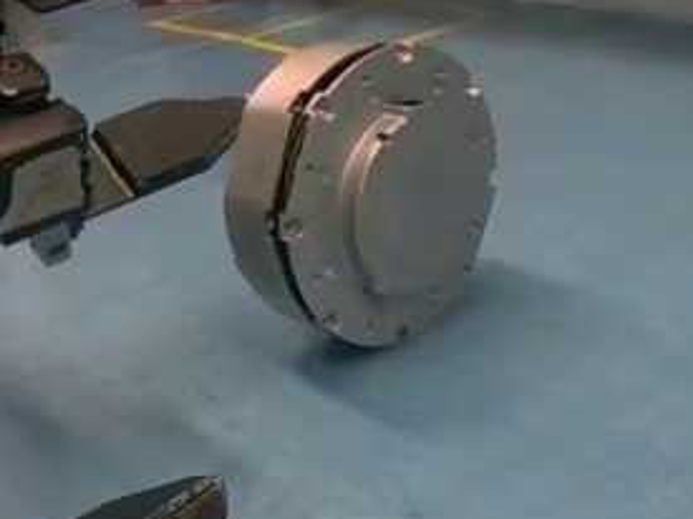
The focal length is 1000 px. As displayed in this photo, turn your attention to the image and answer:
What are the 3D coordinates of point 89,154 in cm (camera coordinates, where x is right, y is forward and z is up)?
(-7.4, 30.2, 2.9)

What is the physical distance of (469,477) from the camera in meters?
0.28

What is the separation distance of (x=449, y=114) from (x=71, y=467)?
16.6 centimetres

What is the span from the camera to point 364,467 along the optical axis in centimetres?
29.2

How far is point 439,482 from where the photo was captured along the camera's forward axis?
0.919 feet

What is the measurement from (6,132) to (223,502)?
185 millimetres

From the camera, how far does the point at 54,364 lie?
1.271ft

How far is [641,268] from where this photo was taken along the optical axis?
381mm

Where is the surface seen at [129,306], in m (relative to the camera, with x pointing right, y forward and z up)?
(-0.089, 0.422, -0.020)

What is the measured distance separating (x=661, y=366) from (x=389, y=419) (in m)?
0.09

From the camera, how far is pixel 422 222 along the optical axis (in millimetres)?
334

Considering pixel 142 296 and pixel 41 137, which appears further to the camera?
pixel 142 296

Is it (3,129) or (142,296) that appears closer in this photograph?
(3,129)

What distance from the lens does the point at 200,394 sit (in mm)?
346

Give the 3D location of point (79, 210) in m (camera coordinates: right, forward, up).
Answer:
(-0.073, 0.286, 0.013)

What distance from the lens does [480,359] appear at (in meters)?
0.34

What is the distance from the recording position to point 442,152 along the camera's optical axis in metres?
0.33

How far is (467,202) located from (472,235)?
0.046ft

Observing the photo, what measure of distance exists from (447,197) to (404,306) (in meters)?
0.04

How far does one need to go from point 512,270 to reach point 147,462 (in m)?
0.16
